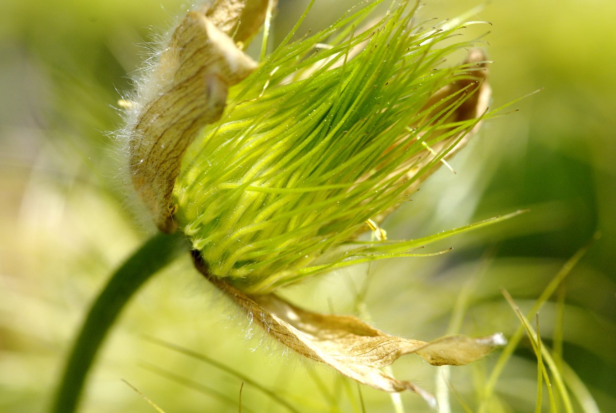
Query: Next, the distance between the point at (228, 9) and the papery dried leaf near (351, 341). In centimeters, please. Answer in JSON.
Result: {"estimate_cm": 3.3}
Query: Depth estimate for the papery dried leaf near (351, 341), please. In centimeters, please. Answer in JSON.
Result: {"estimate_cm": 8.2}
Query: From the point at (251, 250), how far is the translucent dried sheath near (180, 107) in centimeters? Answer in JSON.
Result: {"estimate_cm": 1.6}
